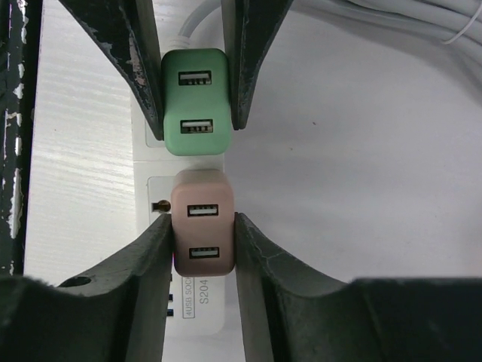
- Which of the white power strip or the green plug could the wrist camera touch with a longer straight move?
- the white power strip
- Would a depth camera at this viewpoint give the white power strip a lesser depth reading than the green plug?
- no
